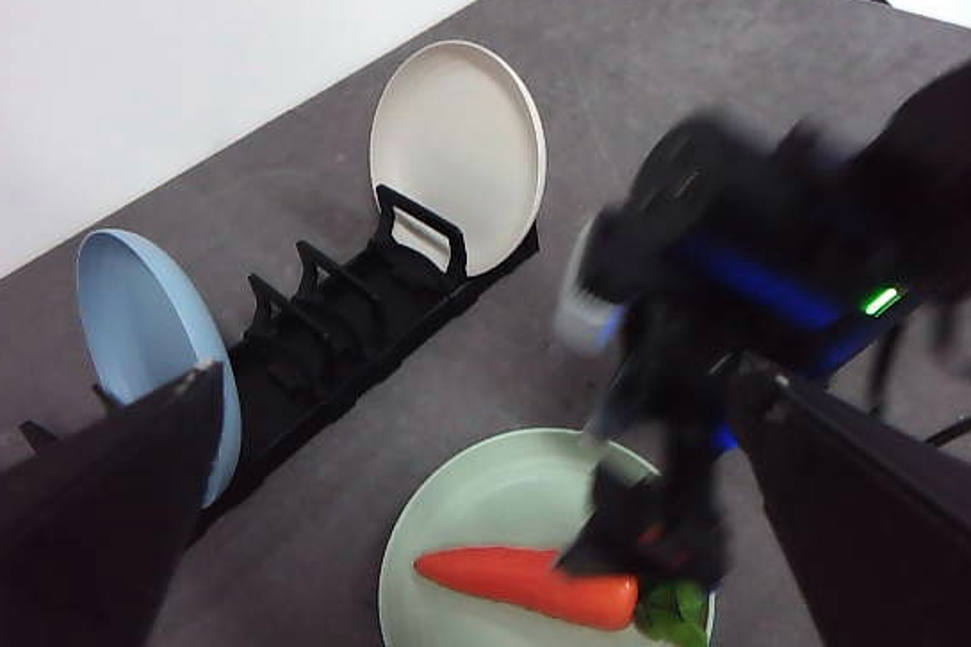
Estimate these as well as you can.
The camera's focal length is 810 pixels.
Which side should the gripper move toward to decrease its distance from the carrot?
right
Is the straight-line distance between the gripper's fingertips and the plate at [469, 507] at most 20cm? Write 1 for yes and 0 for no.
0
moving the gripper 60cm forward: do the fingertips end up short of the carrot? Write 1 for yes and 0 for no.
0
